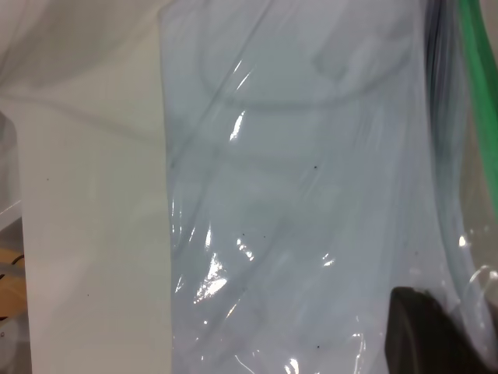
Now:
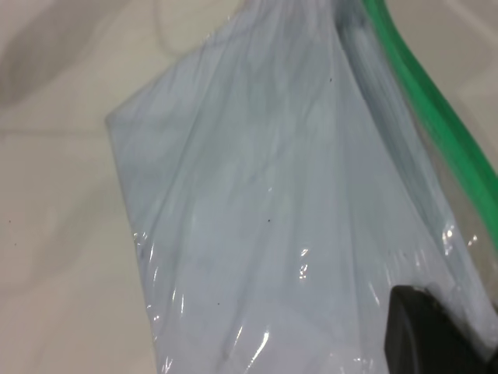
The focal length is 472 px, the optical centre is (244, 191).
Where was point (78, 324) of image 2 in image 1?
[126, 303]
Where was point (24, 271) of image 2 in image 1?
[66, 238]
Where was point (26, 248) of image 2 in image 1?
[68, 213]
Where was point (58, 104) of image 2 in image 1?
[105, 55]
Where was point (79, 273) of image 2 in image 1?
[127, 246]
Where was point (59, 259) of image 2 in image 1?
[105, 229]
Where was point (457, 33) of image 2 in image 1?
out of view
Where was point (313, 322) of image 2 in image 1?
hidden
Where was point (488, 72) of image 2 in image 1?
out of view
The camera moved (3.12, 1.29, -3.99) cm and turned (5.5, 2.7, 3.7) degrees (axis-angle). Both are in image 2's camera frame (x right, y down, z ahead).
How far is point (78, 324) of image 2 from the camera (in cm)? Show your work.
Match in image 1: (126, 303)
Lens distortion: small
Without the rotation = (126, 303) rotated by (-5.5, -2.7, -3.7) degrees = (108, 362)
Parallax in y = 362 - 324 = 38 px
Pixels from centre = 362 - 191 = 171 px
Depth = (focal length * move down - pixels from centre * move ahead) / parallax = (472 * 1.29 - 171 * (-3.99)) / 38 = (608.88 - (-682.29)) / 38 = 1291.17 / 38 = 34.0 cm
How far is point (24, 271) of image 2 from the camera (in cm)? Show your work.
Match in image 1: (66, 238)
Lens distortion: small
Without the rotation = (66, 238) rotated by (-5.5, -2.7, -3.7) degrees = (42, 298)
Parallax in y = 298 - 271 = 27 px
Pixels from centre = 298 - 191 = 107 px
Depth = (focal length * move down - pixels from centre * move ahead) / parallax = (472 * 1.29 - 107 * (-3.99)) / 27 = (608.88 - (-426.93)) / 27 = 1035.81 / 27 = 38.4 cm
